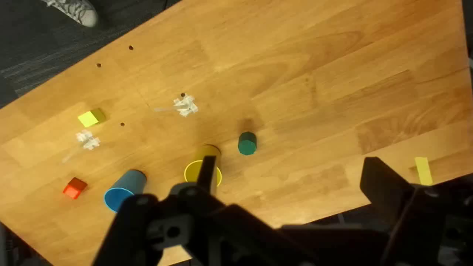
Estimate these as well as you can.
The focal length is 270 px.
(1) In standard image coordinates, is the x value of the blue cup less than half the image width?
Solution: Yes.
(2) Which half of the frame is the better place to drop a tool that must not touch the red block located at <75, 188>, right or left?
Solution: Right.
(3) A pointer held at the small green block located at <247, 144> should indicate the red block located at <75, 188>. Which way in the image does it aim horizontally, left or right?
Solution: Left.
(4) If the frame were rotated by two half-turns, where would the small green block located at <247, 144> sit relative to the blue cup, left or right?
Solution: Right.
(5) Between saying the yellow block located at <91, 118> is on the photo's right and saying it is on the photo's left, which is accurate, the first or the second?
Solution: The second.
